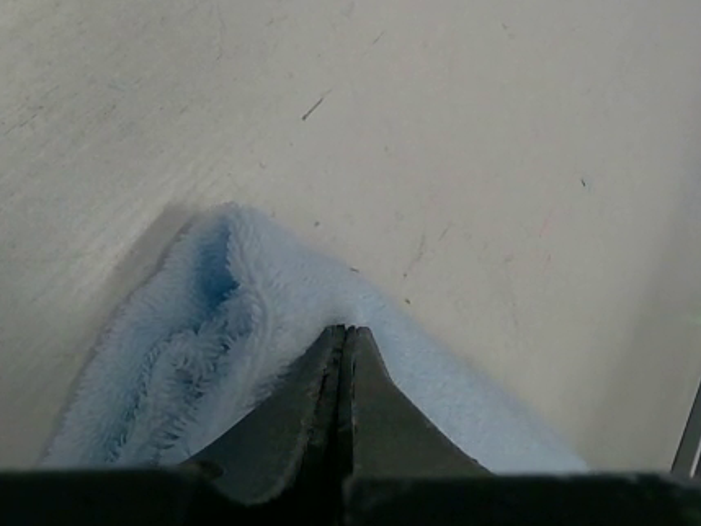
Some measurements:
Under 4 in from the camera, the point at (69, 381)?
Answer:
no
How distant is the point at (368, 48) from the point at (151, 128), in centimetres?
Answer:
Close to 7.2 cm.
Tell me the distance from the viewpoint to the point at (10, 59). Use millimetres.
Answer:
It's roughly 126 mm from the lens.
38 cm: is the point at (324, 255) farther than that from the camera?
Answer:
no
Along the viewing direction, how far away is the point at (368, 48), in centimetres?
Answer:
I'd say 18.5 cm.
